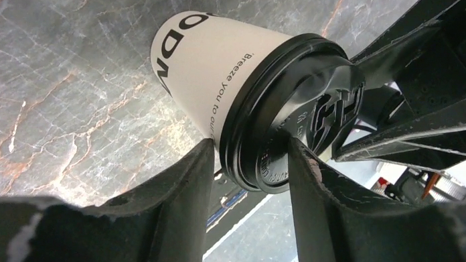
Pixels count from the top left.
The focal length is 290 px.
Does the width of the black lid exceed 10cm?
no
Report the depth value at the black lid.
12.3cm
